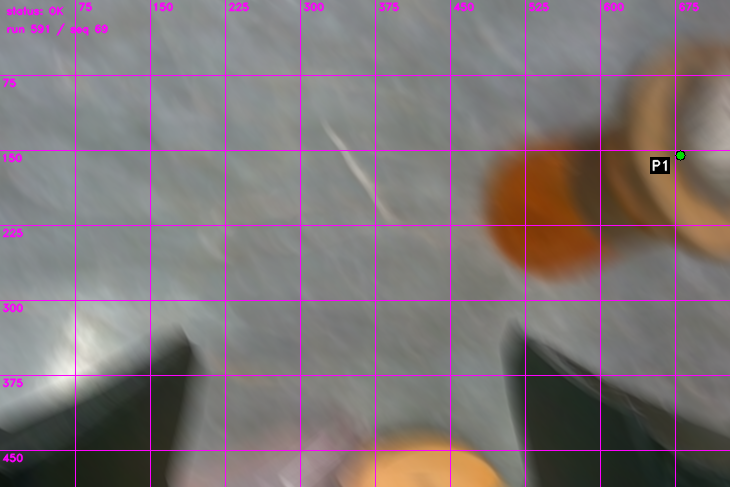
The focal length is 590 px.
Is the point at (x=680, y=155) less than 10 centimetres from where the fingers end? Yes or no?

No

